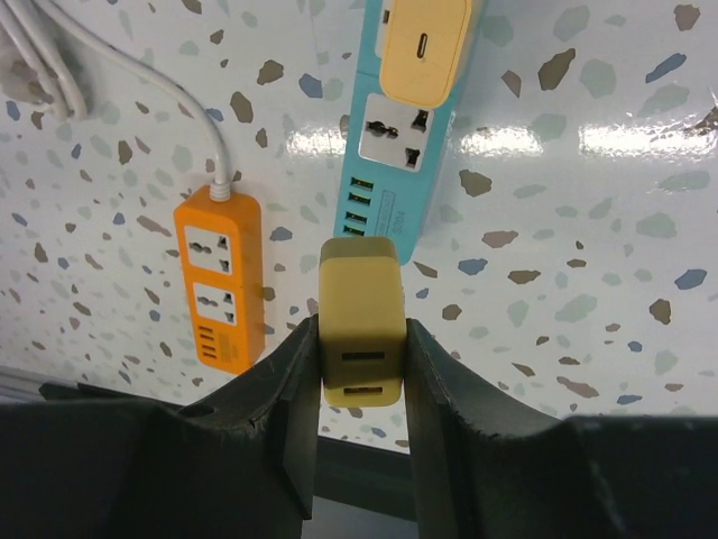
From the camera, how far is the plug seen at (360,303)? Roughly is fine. Approximately 5 inches.
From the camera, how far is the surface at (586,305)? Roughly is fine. Approximately 11 inches.
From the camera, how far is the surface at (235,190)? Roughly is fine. Approximately 12 inches.
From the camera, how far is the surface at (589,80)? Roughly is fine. Approximately 8 inches.
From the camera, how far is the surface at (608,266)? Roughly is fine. Approximately 10 inches.
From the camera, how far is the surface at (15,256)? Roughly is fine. Approximately 17 inches.
